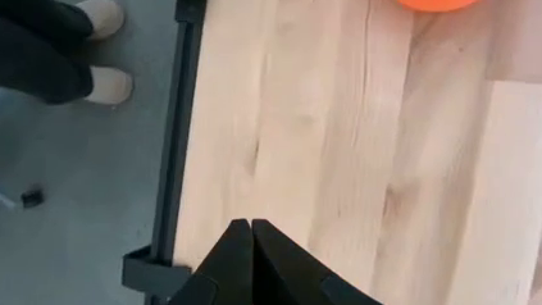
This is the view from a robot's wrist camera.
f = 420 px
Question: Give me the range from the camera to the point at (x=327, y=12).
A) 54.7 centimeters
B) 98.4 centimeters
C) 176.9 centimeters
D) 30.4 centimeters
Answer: D

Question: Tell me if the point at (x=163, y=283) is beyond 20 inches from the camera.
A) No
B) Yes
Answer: A

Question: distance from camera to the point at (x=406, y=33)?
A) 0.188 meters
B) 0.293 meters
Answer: B

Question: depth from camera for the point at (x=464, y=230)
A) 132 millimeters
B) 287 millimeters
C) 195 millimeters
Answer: B

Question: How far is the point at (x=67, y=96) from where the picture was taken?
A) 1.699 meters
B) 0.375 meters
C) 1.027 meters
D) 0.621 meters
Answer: C

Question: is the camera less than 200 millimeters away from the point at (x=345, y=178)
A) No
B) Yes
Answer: A

